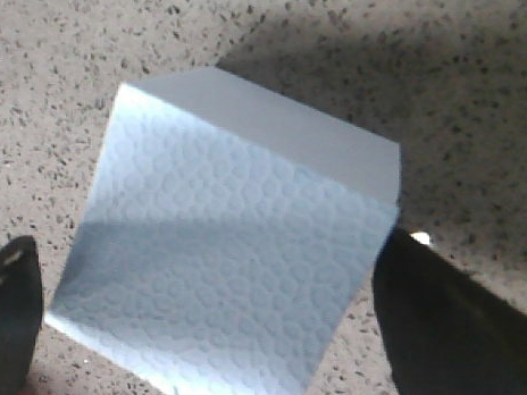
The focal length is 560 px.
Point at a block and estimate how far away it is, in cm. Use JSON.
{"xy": [242, 211], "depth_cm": 10.8}
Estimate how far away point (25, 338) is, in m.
0.105
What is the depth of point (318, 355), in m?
0.108
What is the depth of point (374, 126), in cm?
15.8
